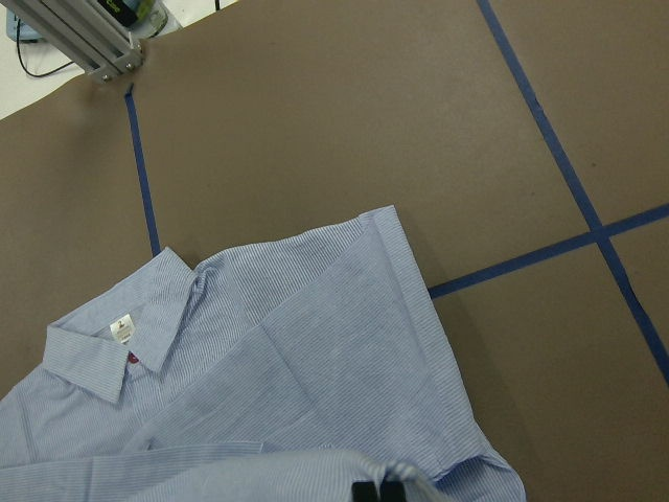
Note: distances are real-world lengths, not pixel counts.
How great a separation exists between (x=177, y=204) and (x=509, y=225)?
13.13 inches

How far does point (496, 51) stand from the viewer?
460 mm

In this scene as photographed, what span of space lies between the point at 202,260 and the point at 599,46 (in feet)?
1.390

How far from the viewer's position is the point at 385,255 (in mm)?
433

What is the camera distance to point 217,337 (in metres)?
0.458

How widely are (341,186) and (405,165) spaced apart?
64 millimetres

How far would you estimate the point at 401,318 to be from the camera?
417 mm

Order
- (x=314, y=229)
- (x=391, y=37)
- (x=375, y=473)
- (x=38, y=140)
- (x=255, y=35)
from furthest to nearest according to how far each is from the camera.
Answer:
(x=38, y=140), (x=255, y=35), (x=391, y=37), (x=314, y=229), (x=375, y=473)

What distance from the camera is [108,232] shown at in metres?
0.529

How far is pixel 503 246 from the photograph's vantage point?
412mm

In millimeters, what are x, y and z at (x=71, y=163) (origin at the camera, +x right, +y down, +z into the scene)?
(-312, -101, 571)

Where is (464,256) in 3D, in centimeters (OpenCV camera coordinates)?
(11.2, 0.6, 41.9)

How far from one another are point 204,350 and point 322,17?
1.222 feet

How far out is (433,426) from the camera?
1.270ft

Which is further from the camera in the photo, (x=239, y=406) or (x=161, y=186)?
(x=161, y=186)

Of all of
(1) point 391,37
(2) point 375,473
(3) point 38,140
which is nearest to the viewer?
(2) point 375,473

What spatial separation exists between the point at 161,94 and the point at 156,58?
5.4 cm

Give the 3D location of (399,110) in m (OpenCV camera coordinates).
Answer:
(0.062, -0.136, 0.471)

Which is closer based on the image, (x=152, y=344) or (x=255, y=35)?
(x=152, y=344)

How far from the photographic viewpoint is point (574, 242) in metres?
0.398

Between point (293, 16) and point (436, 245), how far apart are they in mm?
310

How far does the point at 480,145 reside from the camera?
0.440 metres
